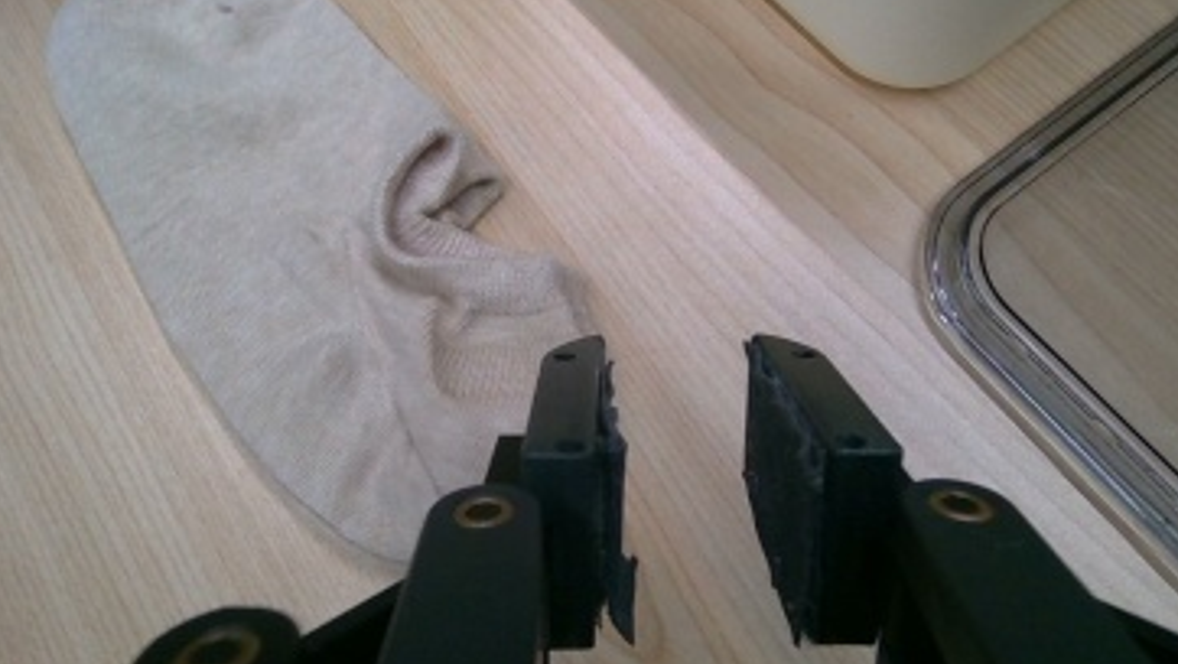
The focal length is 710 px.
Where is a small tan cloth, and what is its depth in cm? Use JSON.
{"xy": [294, 183], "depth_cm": 18.1}
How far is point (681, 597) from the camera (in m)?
0.147
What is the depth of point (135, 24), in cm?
19.9
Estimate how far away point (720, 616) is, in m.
0.146
